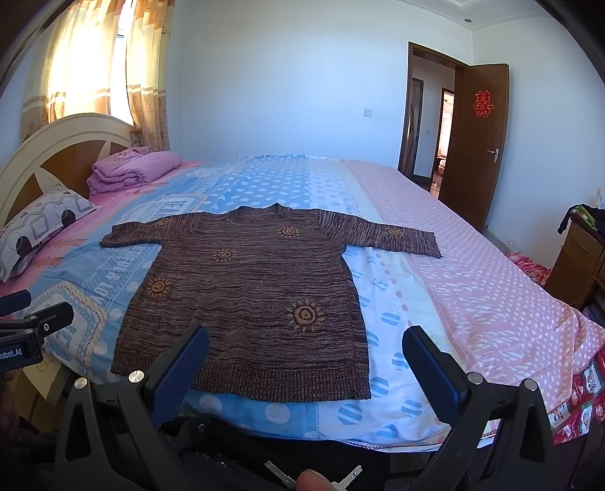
shallower of the spot at (x=234, y=426) and the spot at (x=363, y=305) = spot at (x=234, y=426)
range the spot at (x=304, y=247) to the spot at (x=328, y=206) (m) = 0.263
depth reading for the spot at (x=304, y=247) (m) = 0.496
the spot at (x=343, y=297) compared to the spot at (x=328, y=206), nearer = spot at (x=343, y=297)
